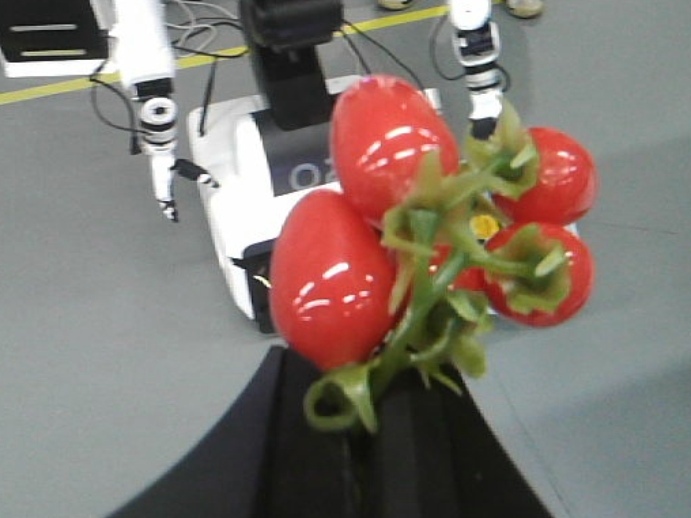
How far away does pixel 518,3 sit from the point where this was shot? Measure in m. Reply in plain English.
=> The depth is 2.27 meters.
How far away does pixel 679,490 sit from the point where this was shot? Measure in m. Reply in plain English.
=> The depth is 1.18 meters.
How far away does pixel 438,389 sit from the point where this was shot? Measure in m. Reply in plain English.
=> The depth is 0.10 meters.
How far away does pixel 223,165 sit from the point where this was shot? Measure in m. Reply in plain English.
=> The depth is 1.35 meters.
